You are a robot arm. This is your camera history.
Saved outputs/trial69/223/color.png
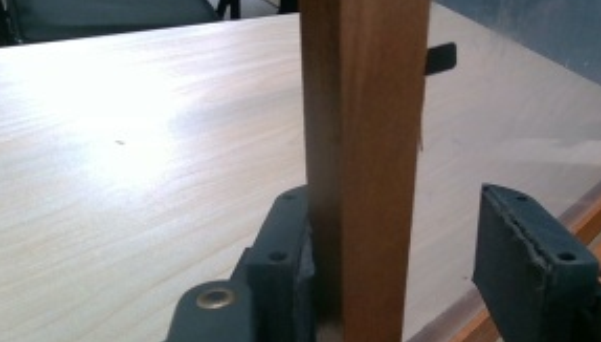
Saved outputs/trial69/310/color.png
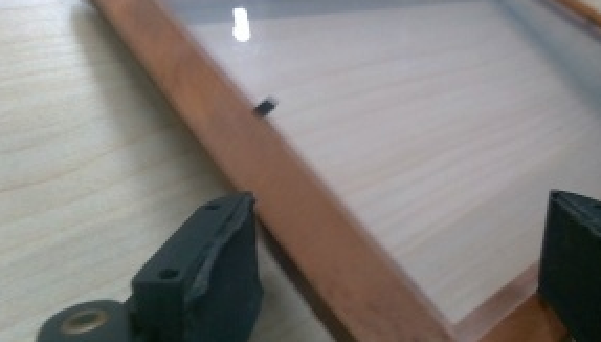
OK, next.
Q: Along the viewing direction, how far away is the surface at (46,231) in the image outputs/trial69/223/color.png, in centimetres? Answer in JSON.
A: {"estimate_cm": 22.1}
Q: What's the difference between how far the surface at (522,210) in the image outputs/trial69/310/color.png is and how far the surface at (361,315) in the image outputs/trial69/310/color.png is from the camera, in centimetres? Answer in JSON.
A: {"estimate_cm": 8.4}
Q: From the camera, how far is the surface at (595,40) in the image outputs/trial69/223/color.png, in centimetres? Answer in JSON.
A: {"estimate_cm": 12.7}
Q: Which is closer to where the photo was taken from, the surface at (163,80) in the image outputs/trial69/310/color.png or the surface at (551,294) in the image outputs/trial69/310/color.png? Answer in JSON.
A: {"estimate": "surface at (551,294) in the image outputs/trial69/310/color.png"}
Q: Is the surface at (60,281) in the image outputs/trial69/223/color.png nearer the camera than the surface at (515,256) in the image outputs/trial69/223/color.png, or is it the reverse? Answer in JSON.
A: {"estimate": "surface at (515,256) in the image outputs/trial69/223/color.png"}
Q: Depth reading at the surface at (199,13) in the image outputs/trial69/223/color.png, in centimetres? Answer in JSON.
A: {"estimate_cm": 104.3}
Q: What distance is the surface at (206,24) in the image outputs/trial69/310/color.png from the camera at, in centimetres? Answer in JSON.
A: {"estimate_cm": 19.0}
